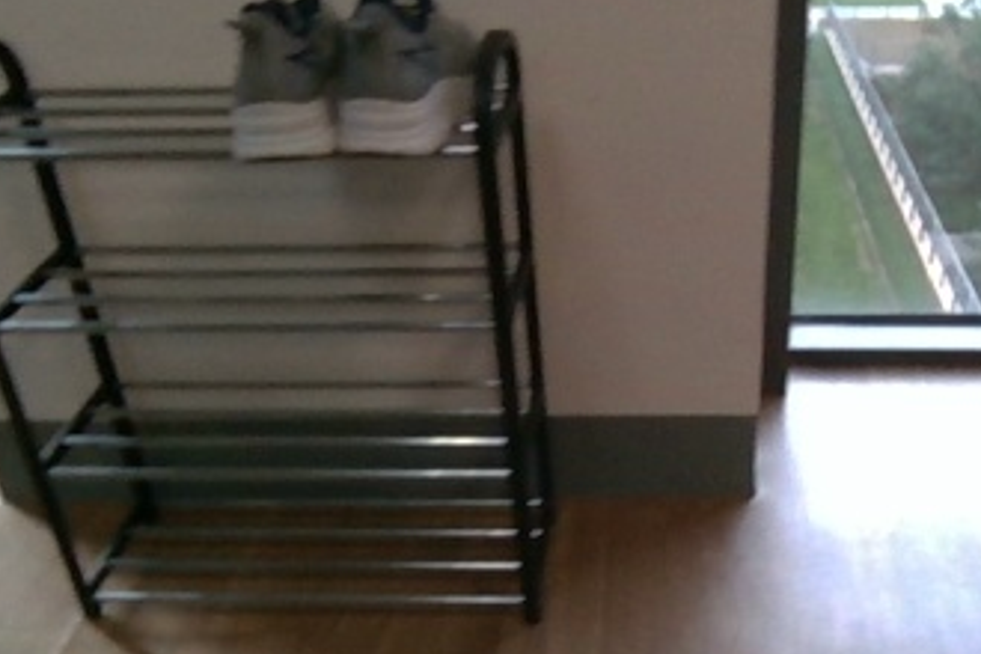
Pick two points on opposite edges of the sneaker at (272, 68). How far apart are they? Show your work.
Real span ≈ 7.5 cm
Opposite edges: (239, 68), (334, 68)
Span in the image = 334 - 239 = 95 px
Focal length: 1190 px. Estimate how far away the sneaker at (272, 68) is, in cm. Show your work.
Distance = focal length · real span / span in the image = 1190 · 7.5 / 95 = 93.9 cm
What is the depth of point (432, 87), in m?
0.932
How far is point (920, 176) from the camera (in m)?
1.525
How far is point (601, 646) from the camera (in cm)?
120.0
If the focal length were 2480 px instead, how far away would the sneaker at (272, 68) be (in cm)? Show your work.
Distance = focal length · real span / span in the image = 2480 · 7.5 / 95 = 195.8 cm
